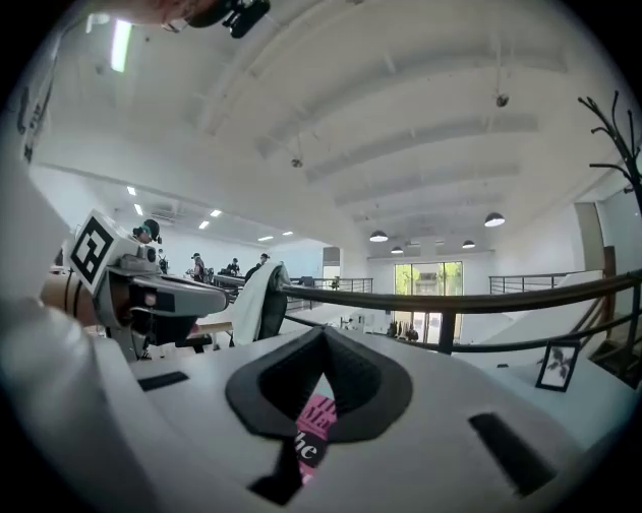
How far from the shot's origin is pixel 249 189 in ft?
10.038

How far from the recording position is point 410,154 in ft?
8.822

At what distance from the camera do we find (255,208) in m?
3.267

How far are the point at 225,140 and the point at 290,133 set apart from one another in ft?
4.197

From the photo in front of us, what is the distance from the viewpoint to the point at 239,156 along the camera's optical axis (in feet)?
8.657

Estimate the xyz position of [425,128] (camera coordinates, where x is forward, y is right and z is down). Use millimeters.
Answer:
(1988, 1972, -2404)

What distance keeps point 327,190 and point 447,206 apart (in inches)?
154.69

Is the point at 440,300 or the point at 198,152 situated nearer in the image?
the point at 440,300

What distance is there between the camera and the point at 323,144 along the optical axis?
2647 mm

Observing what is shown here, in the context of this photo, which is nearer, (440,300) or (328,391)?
(328,391)

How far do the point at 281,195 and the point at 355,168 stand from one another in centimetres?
198.4

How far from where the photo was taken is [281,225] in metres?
3.830

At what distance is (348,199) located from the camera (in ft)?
15.012

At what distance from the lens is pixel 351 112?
1930mm

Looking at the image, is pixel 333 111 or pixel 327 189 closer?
pixel 333 111

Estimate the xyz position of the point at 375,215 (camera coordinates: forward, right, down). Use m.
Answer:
(5.208, 1.979, -1.463)

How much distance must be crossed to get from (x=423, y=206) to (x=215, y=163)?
581.3 centimetres

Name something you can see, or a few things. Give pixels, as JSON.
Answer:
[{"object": "book", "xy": [312, 429]}]
